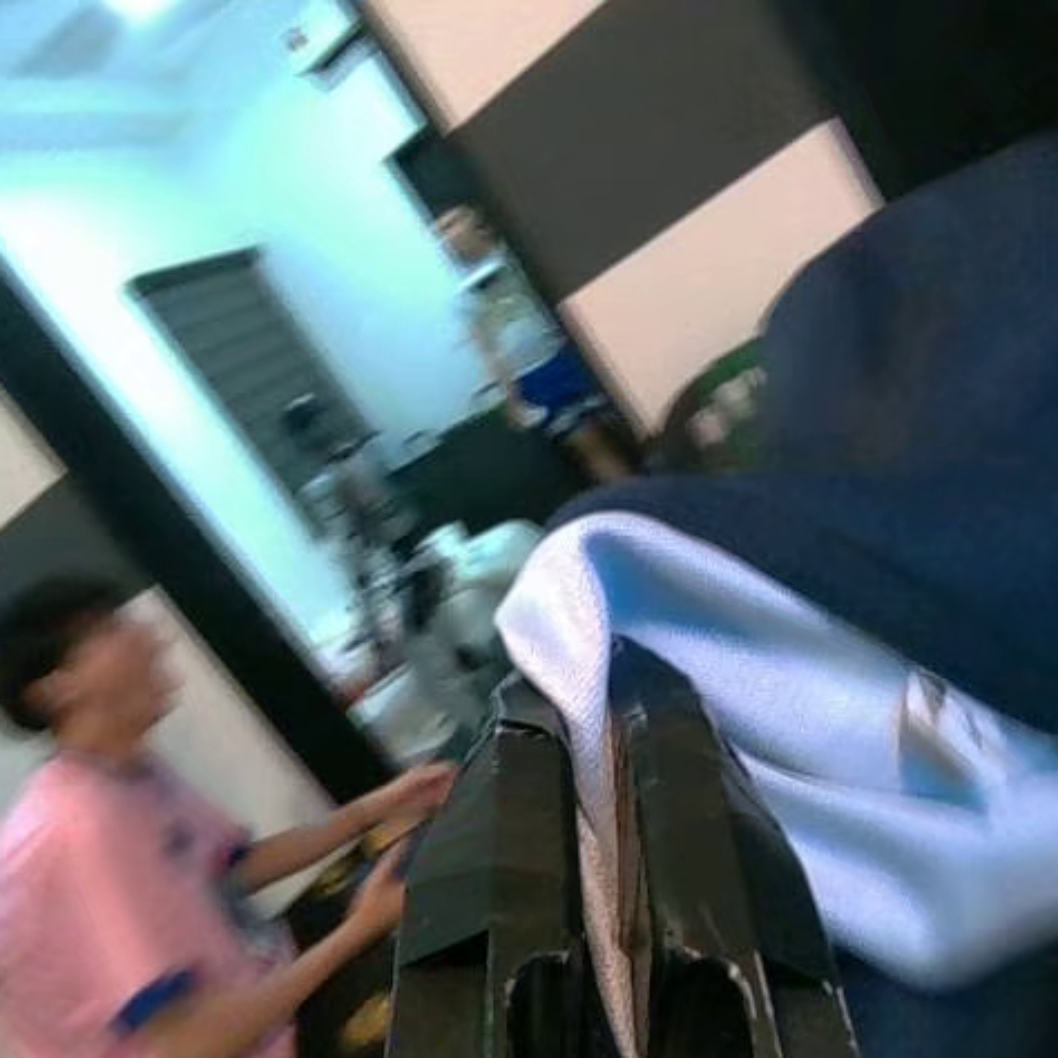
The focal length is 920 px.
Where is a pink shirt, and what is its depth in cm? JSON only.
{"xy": [108, 920], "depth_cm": 91.0}
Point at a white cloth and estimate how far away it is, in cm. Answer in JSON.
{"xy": [960, 842], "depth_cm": 9.2}
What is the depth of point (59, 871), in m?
0.92
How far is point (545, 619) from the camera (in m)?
0.09
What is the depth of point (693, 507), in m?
0.10
